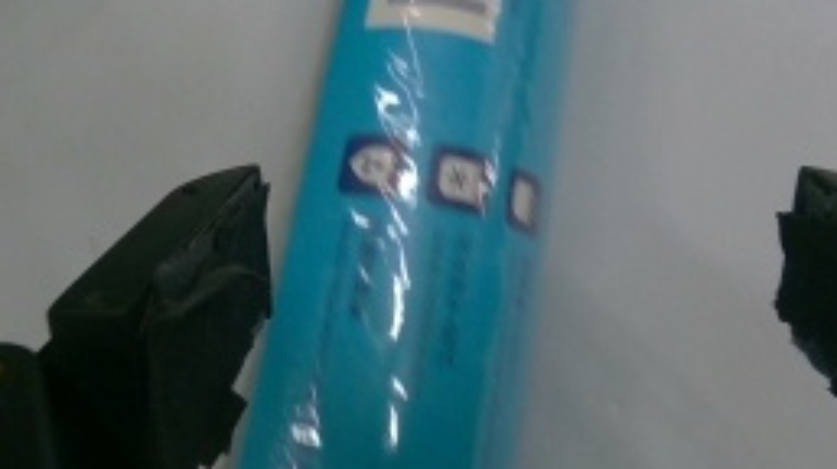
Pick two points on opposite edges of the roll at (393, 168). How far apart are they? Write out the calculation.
Physical size ~ 4.8 cm
Edge pixels: (308, 157), (547, 188)
Apparent size = sqrt((547 - 308)**2 + (188 - 157)**2) = 241 px
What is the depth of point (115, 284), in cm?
6.7
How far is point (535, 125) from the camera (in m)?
0.145
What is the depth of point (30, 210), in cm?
20.1
